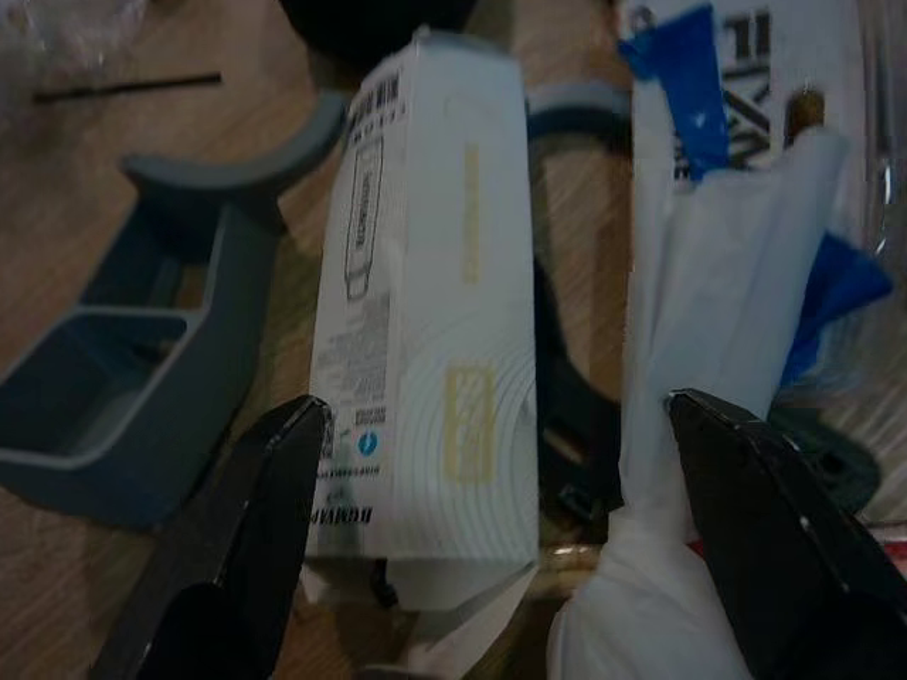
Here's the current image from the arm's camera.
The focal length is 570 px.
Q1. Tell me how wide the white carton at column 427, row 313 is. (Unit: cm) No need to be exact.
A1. Something like 5 cm.

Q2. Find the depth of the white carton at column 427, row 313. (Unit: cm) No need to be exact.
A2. Around 12 cm.

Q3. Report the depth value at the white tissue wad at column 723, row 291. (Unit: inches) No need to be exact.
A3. Its depth is about 4 in.

